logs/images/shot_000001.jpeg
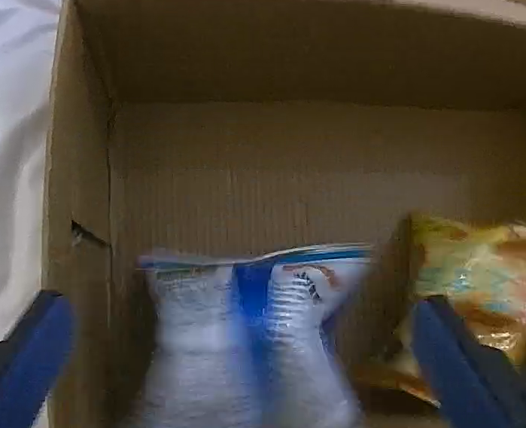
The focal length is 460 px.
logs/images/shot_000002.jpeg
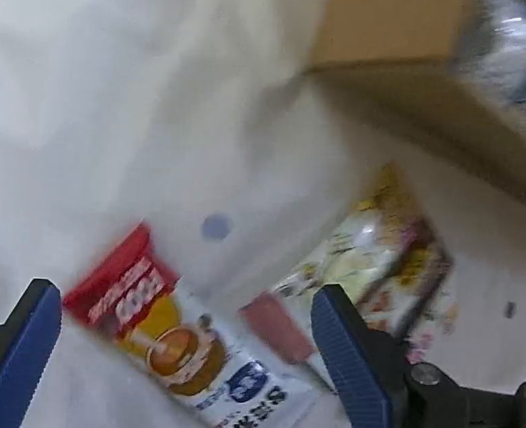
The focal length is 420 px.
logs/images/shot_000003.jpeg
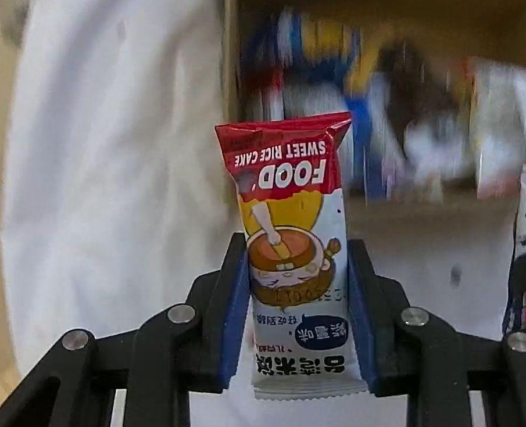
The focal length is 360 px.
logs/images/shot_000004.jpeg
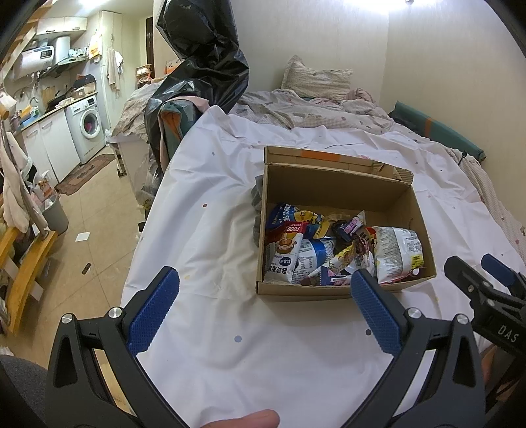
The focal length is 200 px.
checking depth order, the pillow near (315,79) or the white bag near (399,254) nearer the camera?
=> The white bag is closest.
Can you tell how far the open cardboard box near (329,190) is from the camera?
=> It's about 34.8 cm away.
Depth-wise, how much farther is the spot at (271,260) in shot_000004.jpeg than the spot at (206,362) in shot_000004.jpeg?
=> Something like 10.0 cm.
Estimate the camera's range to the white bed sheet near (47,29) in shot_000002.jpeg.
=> 13.6 cm from the camera.
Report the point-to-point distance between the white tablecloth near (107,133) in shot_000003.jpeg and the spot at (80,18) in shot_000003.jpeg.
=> Best guess: 13.3 cm.
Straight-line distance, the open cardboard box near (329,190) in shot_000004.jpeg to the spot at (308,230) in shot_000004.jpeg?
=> That's roughly 8.6 cm.
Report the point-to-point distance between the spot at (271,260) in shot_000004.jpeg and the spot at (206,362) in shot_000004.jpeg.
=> About 18.1 cm, straight-line.
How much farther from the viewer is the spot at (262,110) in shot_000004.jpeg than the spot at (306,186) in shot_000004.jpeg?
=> The spot at (262,110) in shot_000004.jpeg sits 61.0 cm further back.
